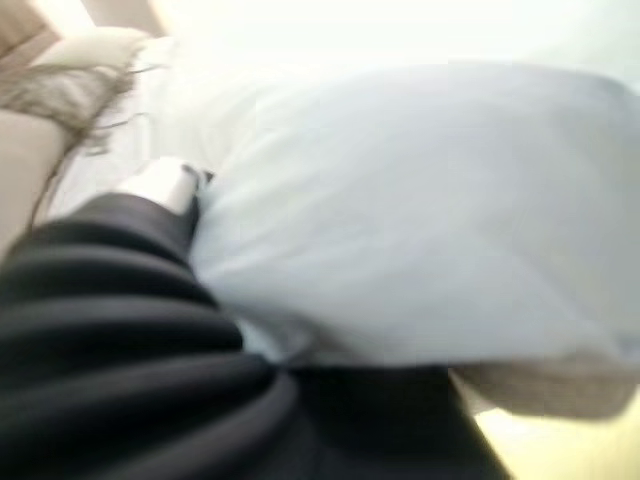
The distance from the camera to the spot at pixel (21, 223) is 0.58 meters.
